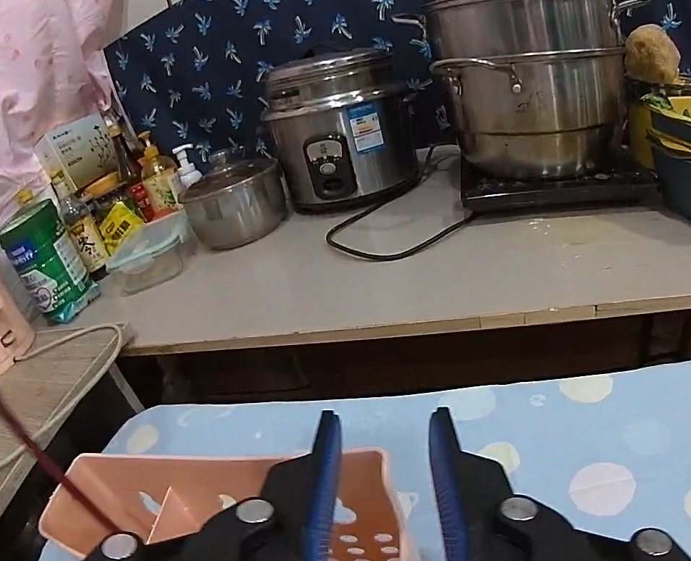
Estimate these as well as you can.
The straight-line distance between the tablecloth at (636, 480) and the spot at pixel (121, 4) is 143.0 centimeters.
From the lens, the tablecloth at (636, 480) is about 24.4 centimeters away.
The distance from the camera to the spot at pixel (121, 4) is 96.2 centimeters.
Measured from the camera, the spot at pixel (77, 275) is 72.7 centimeters away.
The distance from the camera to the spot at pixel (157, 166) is 90.5 centimeters.
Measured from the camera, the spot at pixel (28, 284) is 66.7 centimeters away.
